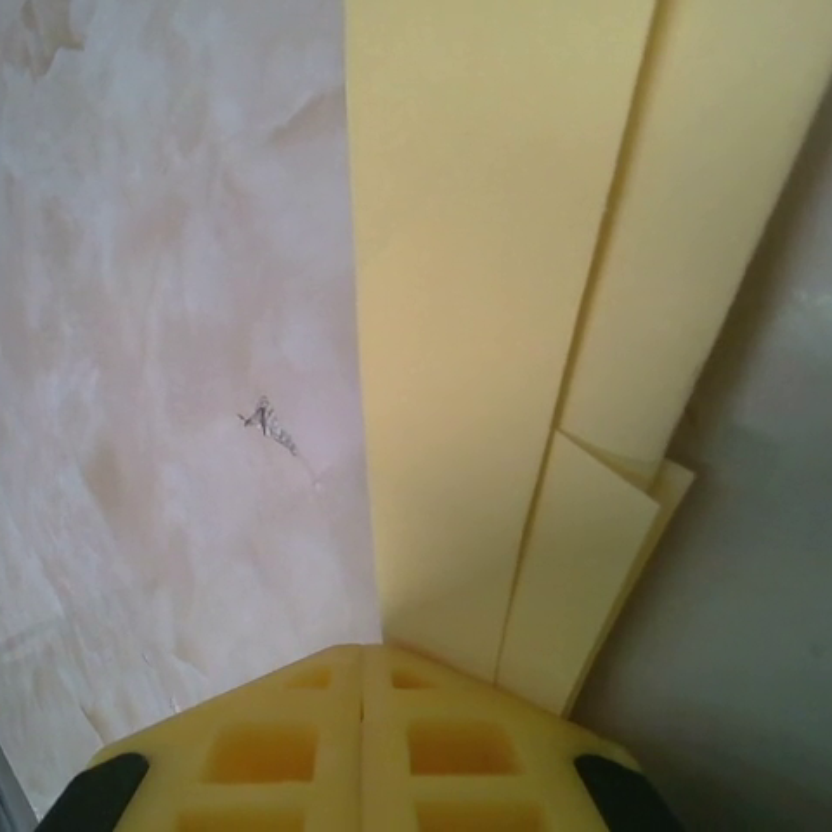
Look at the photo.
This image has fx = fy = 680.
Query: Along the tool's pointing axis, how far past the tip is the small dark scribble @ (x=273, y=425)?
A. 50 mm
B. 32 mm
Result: B
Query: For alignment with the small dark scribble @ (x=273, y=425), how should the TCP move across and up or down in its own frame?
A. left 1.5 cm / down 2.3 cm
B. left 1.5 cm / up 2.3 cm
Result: B
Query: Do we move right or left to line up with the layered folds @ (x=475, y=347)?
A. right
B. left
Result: A
